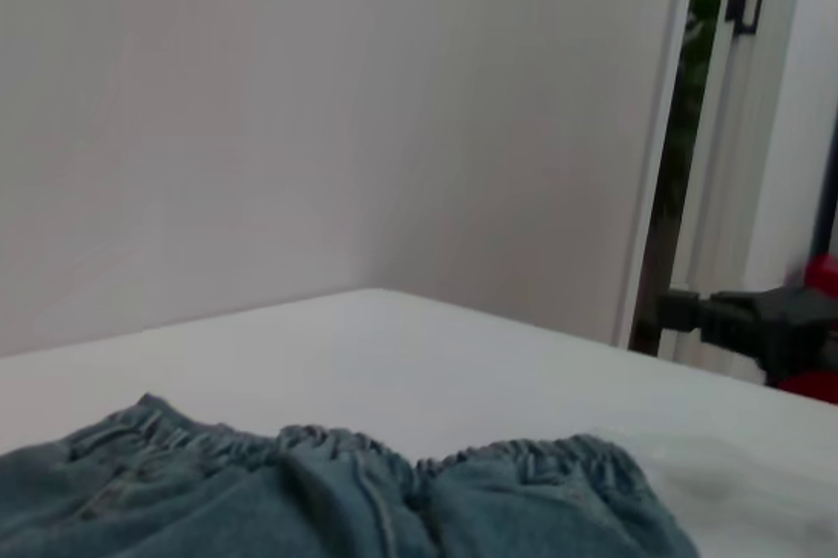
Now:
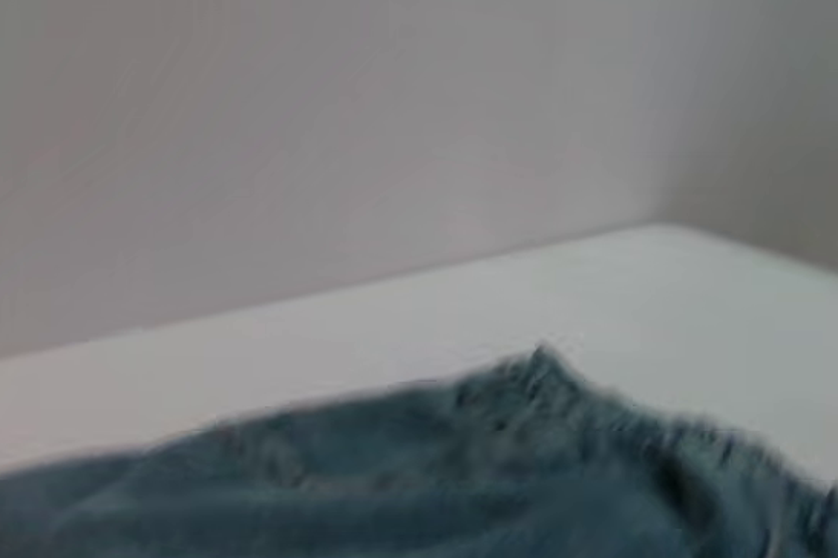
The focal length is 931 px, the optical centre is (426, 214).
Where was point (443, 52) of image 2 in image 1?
[117, 101]
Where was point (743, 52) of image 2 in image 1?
[442, 108]
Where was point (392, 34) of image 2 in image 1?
[56, 82]
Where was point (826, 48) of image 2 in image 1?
[524, 106]
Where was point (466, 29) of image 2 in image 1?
[142, 80]
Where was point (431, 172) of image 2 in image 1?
[113, 218]
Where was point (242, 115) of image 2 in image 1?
out of view
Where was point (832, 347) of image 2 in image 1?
[497, 363]
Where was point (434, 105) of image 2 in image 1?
[111, 152]
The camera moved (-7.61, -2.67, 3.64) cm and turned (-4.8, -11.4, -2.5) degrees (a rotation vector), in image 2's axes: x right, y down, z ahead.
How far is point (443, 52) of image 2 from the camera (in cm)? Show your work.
Same point in image 1: (117, 101)
Lens distortion: small
Corrected for the turn = (117, 101) rotated by (4.8, 11.4, 2.5) degrees = (316, 18)
Parallax in x = 316 - 443 = -127 px
Pixels from centre = 316 - 426 = -110 px
Depth = (focal length × move right - pixels from centre × move ahead) / parallax = (931 × (-7.61) - (-110) × 3.64) / (-127) = (-7084.91 - (-400.4)) / (-127) = -6684.51 / (-127) = 52.6 cm
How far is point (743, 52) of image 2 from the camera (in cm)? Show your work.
Same point in image 1: (442, 108)
Lens distortion: small
Corrected for the turn = (442, 108) rotated by (4.8, 11.4, 2.5) degrees = (639, 29)
Parallax in x = 639 - 743 = -104 px
Pixels from centre = 639 - 426 = 213 px
Depth = (focal length × move right - pixels from centre × move ahead) / parallax = (931 × (-7.61) - 213 × 3.64) / (-104) = (-7084.91 - 775.32) / (-104) = -7860.23 / (-104) = 75.6 cm
